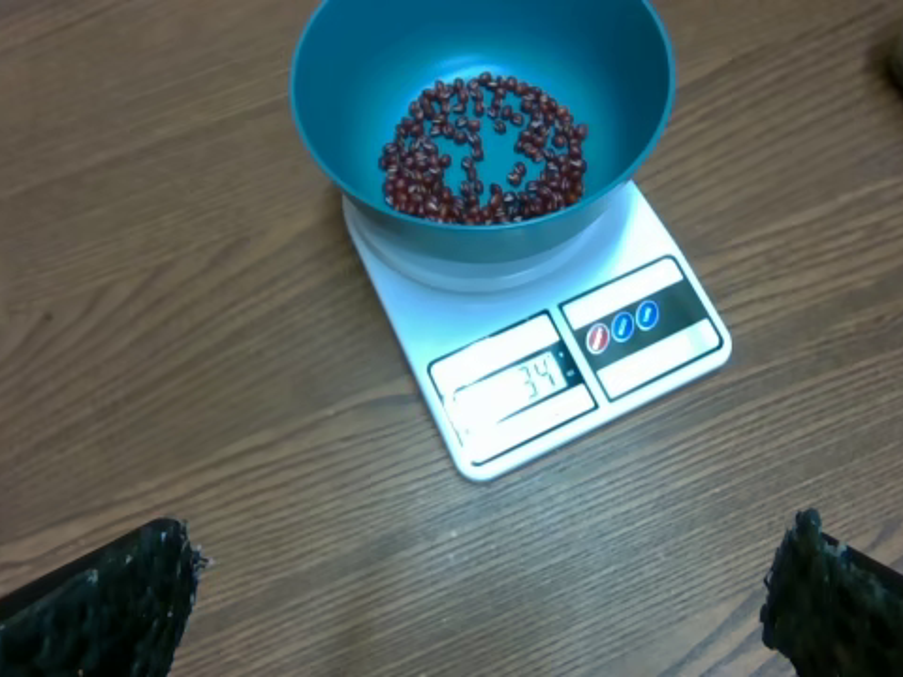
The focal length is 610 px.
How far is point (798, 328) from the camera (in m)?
0.326
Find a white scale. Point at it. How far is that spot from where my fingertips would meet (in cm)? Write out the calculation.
Where the fingertips would meet: at (486, 555), depth: about 9.5 cm
White scale: at (555, 337), depth: about 30.4 cm
Ahead = object depth - fingertip depth = 30.4 - 9.5 = 20.9 cm
Right of the fingertips: about 3.2 cm
Down from the fingertips: about -3.5 cm
Straight-line distance = sqrt(ahead^2 + right^2 + down^2) = sqrt(20.9^2 + 3.2^2 + (-3.5)^2) = 21.4 cm
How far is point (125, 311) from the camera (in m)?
0.338
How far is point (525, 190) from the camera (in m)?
0.312
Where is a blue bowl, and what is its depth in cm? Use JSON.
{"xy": [586, 47], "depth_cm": 31.5}
